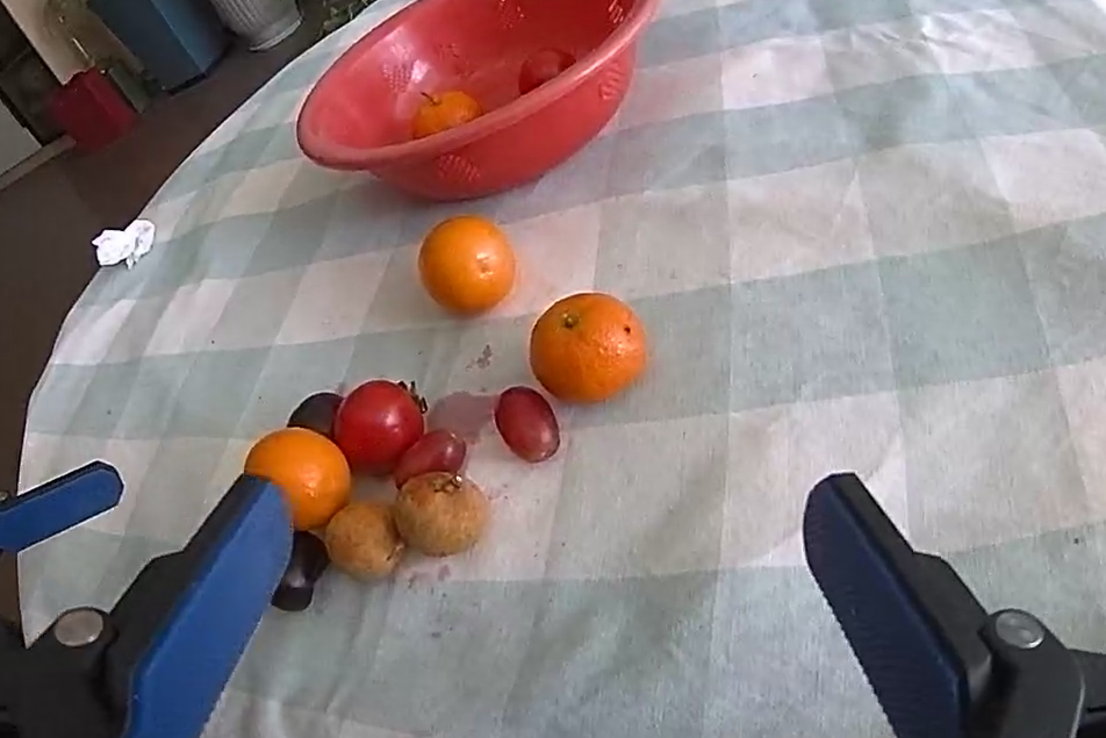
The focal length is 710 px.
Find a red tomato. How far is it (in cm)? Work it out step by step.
Location: (382, 416)
Edges: (346, 397), (406, 450)
Apparent size = √((406 − 346)² + (450 − 397)²) = 80 px
Actual size ≈ 2.8 cm
Distance = focal length × actual size / apparent size = 710 × 2.8 / 80 = 24.8 cm
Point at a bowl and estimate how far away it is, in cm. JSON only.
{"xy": [583, 2], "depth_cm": 37.9}
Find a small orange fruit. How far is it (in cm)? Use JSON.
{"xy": [306, 464], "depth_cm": 21.8}
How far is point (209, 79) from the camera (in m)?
2.431
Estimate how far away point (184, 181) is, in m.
0.511
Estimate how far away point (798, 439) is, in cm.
19.8
